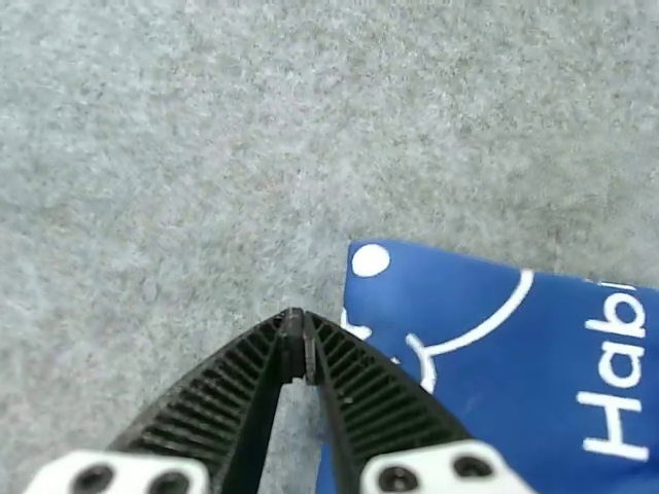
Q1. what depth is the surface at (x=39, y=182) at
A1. Looks like 158 mm.

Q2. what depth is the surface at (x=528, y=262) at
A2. Looks like 169 mm.

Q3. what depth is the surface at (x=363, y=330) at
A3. Looks like 139 mm.

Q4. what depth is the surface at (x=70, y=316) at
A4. Looks like 150 mm.

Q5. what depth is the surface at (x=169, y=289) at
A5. Looks like 154 mm.

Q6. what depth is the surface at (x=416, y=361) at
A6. Looks like 136 mm.

